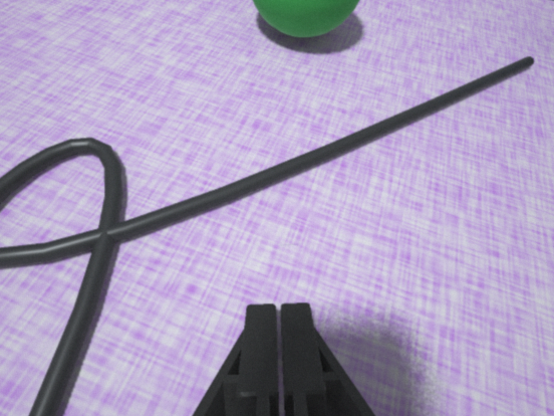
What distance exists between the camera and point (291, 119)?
0.15 meters

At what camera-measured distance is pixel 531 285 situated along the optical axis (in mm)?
123

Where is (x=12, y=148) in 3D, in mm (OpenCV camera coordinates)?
(-92, -21, 128)

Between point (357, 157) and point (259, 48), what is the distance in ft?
0.26

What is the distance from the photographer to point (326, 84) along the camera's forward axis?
16.9 cm

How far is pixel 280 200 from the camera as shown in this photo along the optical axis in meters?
0.13

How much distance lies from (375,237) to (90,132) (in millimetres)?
109

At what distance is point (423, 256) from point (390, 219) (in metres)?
0.02

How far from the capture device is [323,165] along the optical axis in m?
0.14

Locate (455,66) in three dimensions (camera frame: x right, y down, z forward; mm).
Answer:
(92, -73, 190)

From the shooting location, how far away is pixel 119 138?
0.448 ft

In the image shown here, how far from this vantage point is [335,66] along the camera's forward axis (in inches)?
6.99

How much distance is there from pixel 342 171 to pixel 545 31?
186mm

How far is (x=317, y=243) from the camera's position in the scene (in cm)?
12.2

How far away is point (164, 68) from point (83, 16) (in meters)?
0.06

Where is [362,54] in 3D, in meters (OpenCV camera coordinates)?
(0.044, -0.078, 0.186)

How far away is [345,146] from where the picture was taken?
0.464 ft
